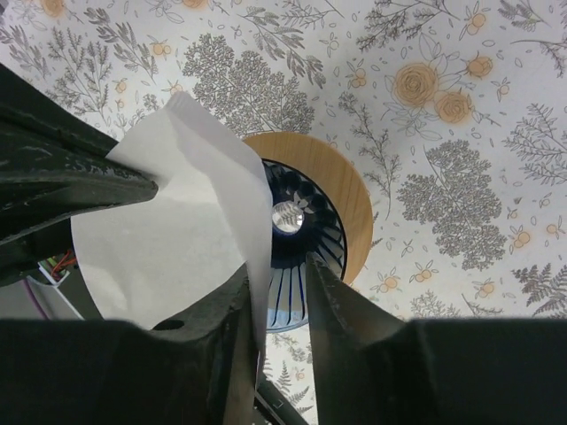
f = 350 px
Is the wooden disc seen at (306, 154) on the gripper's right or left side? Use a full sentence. The side of the gripper that the wooden disc seen at (306, 154) is on is the right.
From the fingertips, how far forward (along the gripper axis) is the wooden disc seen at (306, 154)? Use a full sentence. The approach depth from the fingertips to the wooden disc seen at (306, 154) is about 8.6 cm.
